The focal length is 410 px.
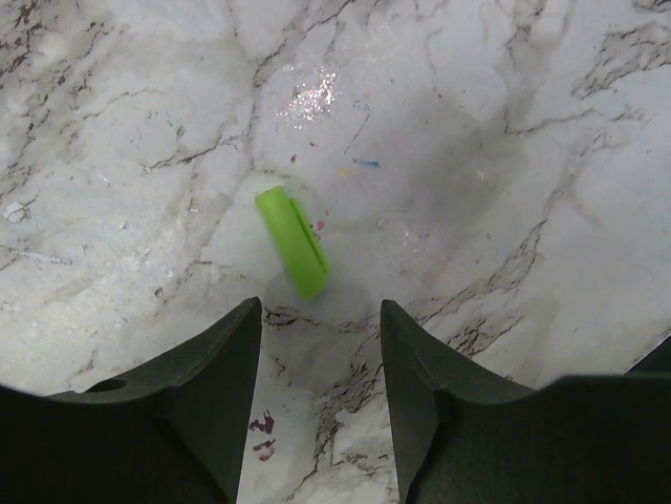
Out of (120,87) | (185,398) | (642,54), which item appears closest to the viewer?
(185,398)

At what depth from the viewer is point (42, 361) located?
154mm

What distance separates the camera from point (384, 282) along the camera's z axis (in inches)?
6.50

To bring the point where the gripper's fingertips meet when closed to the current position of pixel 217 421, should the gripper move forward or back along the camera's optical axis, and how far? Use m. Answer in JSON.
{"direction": "back", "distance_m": 0.055}

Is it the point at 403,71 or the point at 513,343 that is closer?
the point at 403,71

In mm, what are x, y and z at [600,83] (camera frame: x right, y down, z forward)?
(105, -70, 164)

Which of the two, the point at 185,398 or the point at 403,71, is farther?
the point at 403,71

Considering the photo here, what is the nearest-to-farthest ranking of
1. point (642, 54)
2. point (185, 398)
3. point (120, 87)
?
point (185, 398), point (120, 87), point (642, 54)

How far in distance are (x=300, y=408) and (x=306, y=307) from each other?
43 mm

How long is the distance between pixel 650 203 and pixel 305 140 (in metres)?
0.149

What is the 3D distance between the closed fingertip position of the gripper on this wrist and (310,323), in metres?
0.017

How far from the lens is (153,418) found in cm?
6.3

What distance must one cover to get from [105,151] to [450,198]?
13.0 centimetres

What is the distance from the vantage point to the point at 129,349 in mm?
157

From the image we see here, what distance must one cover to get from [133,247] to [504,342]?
0.507 ft

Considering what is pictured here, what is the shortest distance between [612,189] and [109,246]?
203 millimetres

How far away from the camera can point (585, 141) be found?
0.167m

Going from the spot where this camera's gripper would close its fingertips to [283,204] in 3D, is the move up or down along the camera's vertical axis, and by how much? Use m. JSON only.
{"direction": "up", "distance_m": 0.039}

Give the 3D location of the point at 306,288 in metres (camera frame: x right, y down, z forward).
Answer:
(-0.013, 0.012, 0.159)

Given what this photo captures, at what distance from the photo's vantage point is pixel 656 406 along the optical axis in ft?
0.109

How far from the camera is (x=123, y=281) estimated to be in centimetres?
15.3

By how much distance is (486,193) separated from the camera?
165mm

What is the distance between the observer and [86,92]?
14.3cm

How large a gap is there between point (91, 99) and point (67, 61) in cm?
1.4

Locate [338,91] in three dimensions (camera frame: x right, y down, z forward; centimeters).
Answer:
(0.0, -6.1, 15.3)

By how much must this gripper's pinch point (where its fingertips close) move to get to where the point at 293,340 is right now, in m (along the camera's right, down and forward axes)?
(-0.012, 0.014, 0.015)
